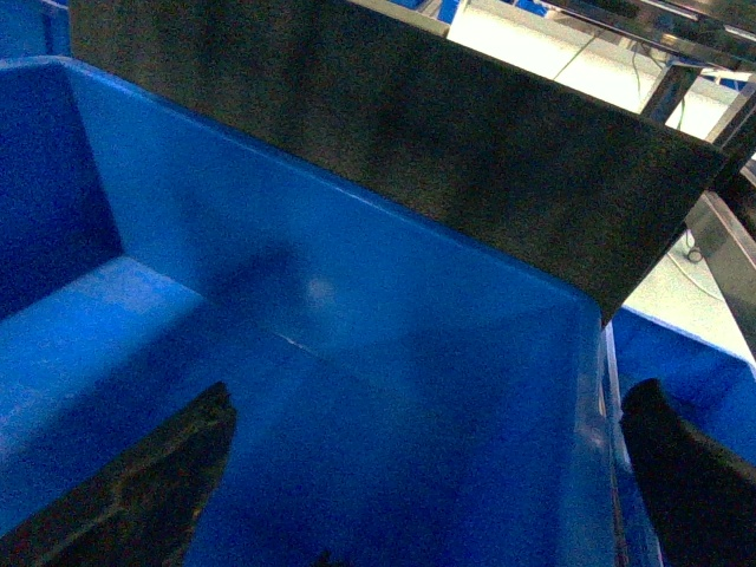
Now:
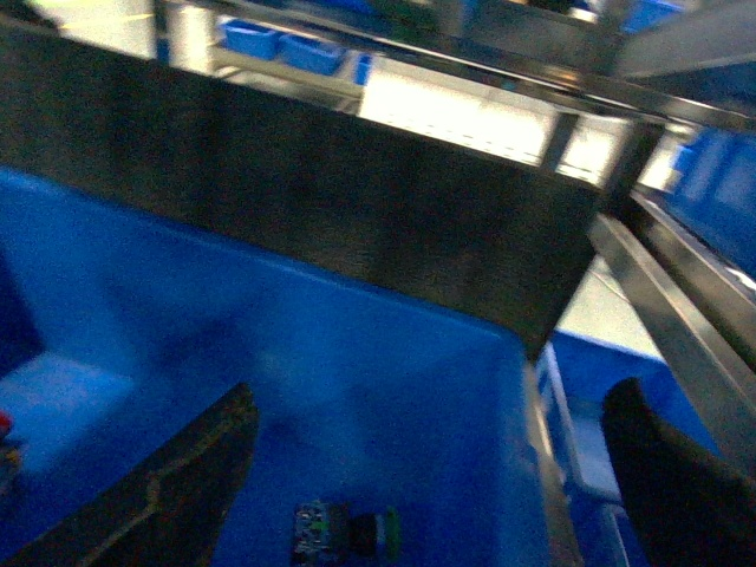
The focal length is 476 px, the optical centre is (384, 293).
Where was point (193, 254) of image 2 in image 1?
[271, 174]
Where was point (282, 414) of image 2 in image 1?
[339, 346]
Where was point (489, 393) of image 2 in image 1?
[559, 356]
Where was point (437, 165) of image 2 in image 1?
[542, 105]
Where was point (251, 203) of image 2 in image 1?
[335, 127]
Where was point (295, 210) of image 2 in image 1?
[380, 140]
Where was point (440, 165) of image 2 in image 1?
[545, 105]
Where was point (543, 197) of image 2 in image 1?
[657, 153]
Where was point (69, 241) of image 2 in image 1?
[152, 148]
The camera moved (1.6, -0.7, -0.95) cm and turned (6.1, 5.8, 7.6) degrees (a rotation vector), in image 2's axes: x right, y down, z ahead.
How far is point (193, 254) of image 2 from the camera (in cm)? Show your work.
Same point in image 1: (271, 174)
Lens distortion: small
With the camera's turn undone = (271, 174) rotated by (-6.1, -5.8, -7.6) degrees = (210, 243)
Shift in x = 210 − 193 = 17 px
Pixels from centre = 210 − 384 = -174 px
Depth = (focal length × move right − pixels from centre × move ahead) / shift = (476 × 1.6 − (-174) × (-0.95)) / 17 = (761.6 − 165.3) / 17 = 596.3 / 17 = 35.1 cm
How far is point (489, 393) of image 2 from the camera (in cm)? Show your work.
Same point in image 1: (559, 356)
Lens distortion: small
With the camera's turn undone = (559, 356) rotated by (-6.1, -5.8, -7.6) degrees = (519, 385)
Shift in x = 519 − 489 = 30 px
Pixels from centre = 519 − 384 = 135 px
Depth = (focal length × move right − pixels from centre × move ahead) / shift = (476 × 1.6 − 135 × (-0.95)) / 30 = (761.6 − (-128.25)) / 30 = 889.85 / 30 = 29.7 cm
